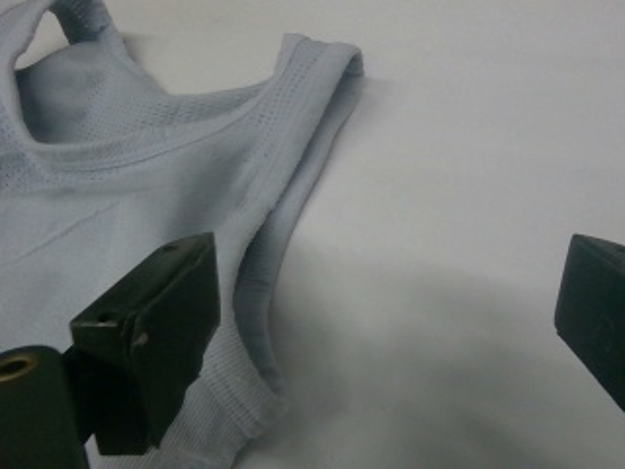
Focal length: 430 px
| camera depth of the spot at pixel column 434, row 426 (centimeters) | 14.1 |
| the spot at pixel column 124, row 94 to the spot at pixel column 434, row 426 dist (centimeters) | 24.3 |
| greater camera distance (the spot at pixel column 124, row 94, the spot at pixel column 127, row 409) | spot at pixel column 124, row 94 |
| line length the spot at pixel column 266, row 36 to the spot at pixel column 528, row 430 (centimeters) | 27.1 |
